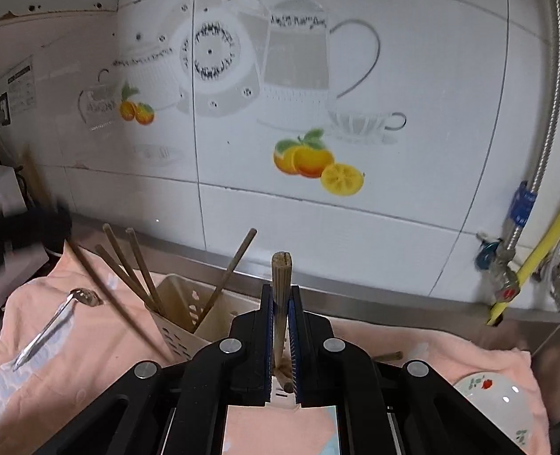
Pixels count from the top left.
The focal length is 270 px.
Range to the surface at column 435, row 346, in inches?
about 12.9 in
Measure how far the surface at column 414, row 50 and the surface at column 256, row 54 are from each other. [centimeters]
about 15.4 cm
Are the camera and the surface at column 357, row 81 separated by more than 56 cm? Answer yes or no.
no
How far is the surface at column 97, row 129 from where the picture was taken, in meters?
about 0.332 m
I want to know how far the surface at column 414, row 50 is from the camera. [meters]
about 0.190 m
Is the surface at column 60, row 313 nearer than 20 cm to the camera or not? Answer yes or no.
no
